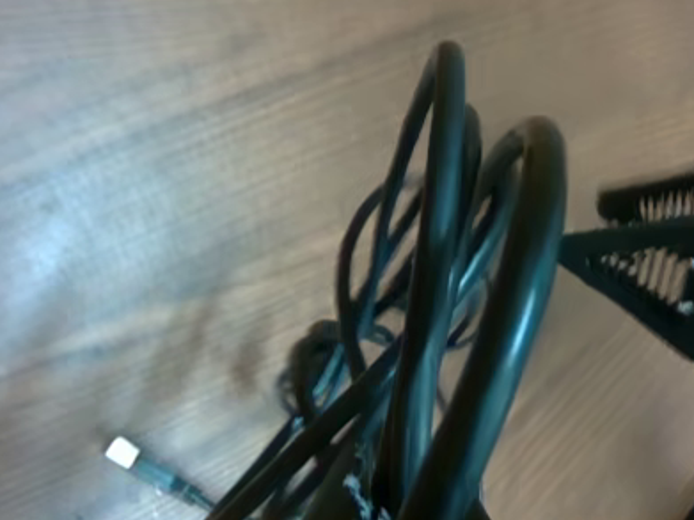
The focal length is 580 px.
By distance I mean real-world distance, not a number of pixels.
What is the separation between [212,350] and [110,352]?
47mm

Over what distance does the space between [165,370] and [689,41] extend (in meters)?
0.62

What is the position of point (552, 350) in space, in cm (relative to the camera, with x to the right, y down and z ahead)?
(16.0, 7.0, 43.3)

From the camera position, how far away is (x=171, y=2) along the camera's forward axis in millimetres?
314

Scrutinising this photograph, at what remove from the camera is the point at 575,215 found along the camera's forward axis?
0.46 meters

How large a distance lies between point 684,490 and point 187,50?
1.799 ft

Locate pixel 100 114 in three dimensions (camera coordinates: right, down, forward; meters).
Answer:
(-0.117, -0.070, 0.291)

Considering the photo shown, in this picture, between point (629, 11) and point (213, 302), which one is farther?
point (629, 11)

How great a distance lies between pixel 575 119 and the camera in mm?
475

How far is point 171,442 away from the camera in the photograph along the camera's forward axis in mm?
290

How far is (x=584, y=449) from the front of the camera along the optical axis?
17.32 inches

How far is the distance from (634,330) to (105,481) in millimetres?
425

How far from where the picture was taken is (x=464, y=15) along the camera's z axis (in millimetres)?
421

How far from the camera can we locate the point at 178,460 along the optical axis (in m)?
0.29

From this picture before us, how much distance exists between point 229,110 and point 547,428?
1.032 ft

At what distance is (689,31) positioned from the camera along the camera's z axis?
594 mm

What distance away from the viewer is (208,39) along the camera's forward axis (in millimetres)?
322

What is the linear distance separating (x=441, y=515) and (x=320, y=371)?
0.26 m

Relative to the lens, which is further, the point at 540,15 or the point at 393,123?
the point at 540,15

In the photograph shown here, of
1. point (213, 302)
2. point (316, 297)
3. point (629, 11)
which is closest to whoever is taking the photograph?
point (213, 302)

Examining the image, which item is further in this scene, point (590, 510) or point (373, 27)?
point (590, 510)

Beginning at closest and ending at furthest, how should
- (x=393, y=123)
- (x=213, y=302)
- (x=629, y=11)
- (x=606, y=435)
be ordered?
(x=213, y=302) → (x=393, y=123) → (x=606, y=435) → (x=629, y=11)

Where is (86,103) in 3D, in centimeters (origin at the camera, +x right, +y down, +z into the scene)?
(-12.3, -7.4, 28.8)
